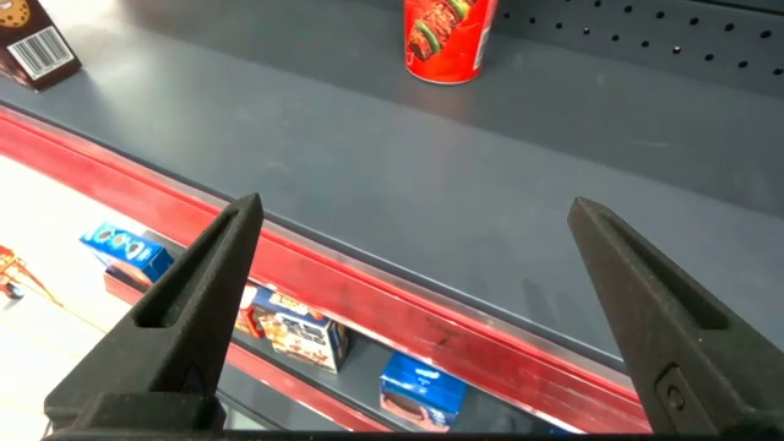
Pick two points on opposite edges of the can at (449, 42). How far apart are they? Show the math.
Physical span ≈ 6.3 cm
Edge pixels: (404, 42), (485, 42)
Span in the image = 485 - 404 = 81 px
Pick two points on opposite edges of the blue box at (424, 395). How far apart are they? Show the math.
Physical span ≈ 9.0 cm
Edge pixels: (383, 375), (457, 412)
Span in the image = sqrt((457 - 383)^2 + (412 - 375)^2) = 83 px
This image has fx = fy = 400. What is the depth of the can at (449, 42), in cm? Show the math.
Depth = focal length * physical span / span in the image = 400 * 6.3 / 81 = 31.1 cm
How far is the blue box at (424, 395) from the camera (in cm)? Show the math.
Depth = focal length * physical span / span in the image = 400 * 9.0 / 83 = 43.4 cm
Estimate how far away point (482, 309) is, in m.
0.206
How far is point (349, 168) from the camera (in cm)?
26.3
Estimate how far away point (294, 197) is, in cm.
24.5
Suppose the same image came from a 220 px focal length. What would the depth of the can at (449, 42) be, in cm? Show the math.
Depth = focal length * physical span / span in the image = 220 * 6.3 / 81 = 17.1 cm
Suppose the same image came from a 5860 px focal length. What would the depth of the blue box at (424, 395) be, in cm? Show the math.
Depth = focal length * physical span / span in the image = 5860 * 9.0 / 83 = 635.4 cm
